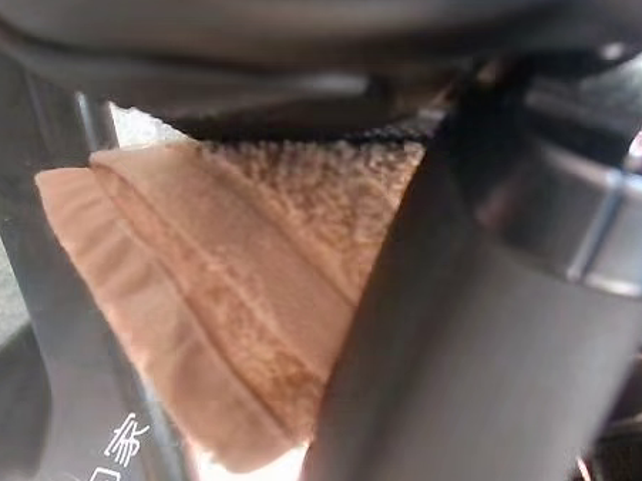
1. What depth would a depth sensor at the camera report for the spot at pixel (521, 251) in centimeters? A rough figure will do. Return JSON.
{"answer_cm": 5}
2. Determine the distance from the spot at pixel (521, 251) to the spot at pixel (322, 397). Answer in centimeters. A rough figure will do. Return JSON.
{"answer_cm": 5}
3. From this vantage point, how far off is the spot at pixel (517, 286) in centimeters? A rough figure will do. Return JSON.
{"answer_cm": 5}
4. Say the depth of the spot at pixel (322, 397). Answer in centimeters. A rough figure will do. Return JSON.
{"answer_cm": 8}
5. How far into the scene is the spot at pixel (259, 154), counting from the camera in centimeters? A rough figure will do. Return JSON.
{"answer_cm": 8}
